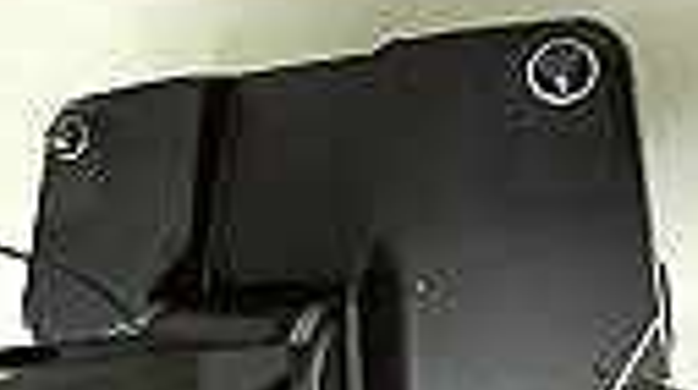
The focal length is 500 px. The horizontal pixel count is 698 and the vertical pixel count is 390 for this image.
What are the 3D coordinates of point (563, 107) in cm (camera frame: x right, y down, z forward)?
(17.3, -7.1, 38.4)

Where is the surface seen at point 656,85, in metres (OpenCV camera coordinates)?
(0.388, -0.139, 0.587)

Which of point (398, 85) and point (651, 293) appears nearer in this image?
point (651, 293)

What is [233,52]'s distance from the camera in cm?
86.1

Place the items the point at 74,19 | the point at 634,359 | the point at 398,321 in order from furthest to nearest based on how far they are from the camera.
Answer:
the point at 74,19 > the point at 398,321 > the point at 634,359

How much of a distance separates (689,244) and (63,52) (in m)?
1.120

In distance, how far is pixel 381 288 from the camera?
0.418 m

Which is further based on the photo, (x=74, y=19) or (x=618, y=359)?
(x=74, y=19)

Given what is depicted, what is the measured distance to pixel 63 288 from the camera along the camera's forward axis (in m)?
0.582

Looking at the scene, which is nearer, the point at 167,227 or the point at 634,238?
the point at 634,238

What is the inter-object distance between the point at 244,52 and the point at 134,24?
0.250 metres

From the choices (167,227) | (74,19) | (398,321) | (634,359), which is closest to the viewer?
(634,359)

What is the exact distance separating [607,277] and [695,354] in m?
0.322

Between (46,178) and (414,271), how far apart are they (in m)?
0.468

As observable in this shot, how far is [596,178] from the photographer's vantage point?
0.371 meters

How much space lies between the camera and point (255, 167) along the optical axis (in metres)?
0.545

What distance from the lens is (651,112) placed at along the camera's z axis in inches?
23.10

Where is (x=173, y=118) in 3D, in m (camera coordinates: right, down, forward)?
(-0.189, -0.084, 0.554)

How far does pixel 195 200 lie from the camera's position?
52.8 centimetres

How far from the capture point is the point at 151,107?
570 millimetres

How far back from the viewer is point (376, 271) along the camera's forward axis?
421 millimetres

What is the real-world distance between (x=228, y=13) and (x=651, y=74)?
0.673 meters

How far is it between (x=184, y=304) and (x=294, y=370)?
0.165 metres
